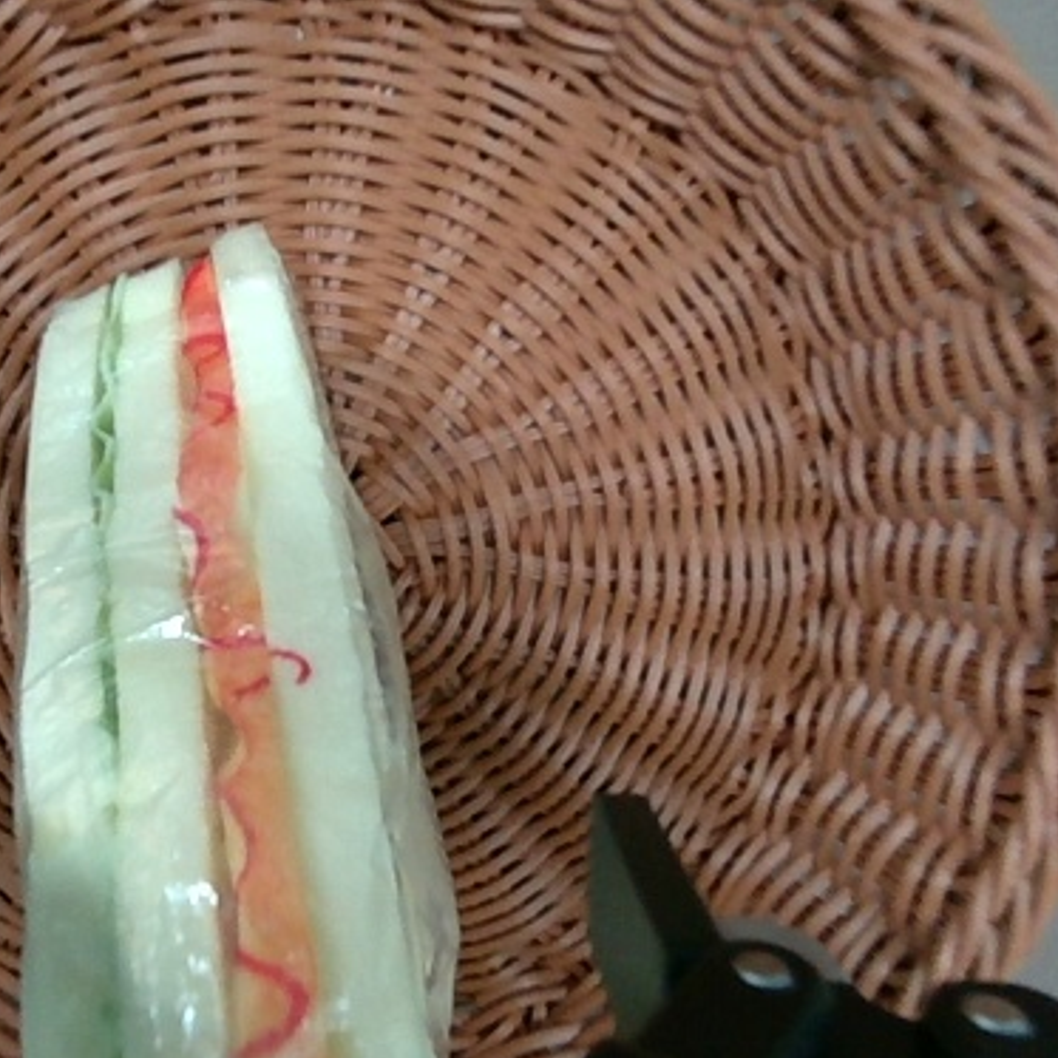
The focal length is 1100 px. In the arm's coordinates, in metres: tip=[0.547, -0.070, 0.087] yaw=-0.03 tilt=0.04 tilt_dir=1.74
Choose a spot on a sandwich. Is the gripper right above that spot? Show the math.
Sandwich: at (228, 736)
Going straight down, the gripper lands at: (289, 818)
Error right in the picture: about -0.007 m
Error up in the picture: about 0.018 m
Picture right, in the arm's axes = (cos(yaw), sin(yaw)) = (cos(-0.03), sin(-0.03)) = (1.000, -0.030)
Picture up, in the arm's axes = (-sin(yaw), cos(yaw)) = (0.030, 1.000)
Move = error right * picture right + error up * picture up = -0.007 * (1.000, -0.030) + 0.018 * (0.030, 1.000) = (-0.006, 0.018) m
Target = tip + move = (0.547, -0.070) + (-0.006, 0.018) = (0.541, -0.052) m
Length of the move = sqrt((-0.006)^2 + 0.018^2) = 0.019 m
Lined up (within 0.02 m)? 0.019 < 0.02, so yes
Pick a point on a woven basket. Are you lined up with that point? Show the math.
Woven basket: at (733, 395)
Going straight down, the gripper lands at: (289, 818)
Error right in the picture: about 0.087 m
Error up in the picture: about 0.059 m
Picture right, in the arm's axes = (cos(yaw), sin(yaw)) = (cos(-0.03), sin(-0.03)) = (1.000, -0.030)
Picture up, in the arm's axes = (-sin(yaw), cos(yaw)) = (0.030, 1.000)
Move = error right * picture right + error up * picture up = 0.087 * (1.000, -0.030) + 0.059 * (0.030, 1.000) = (0.089, 0.056) m
Target = tip + move = (0.547, -0.070) + (0.089, 0.056) = (0.636, -0.014) m
Length of the move = sqrt(0.089^2 + 0.056^2) = 0.105 m
Lined up (within 0.02 m)? 0.105 >= 0.02, so no
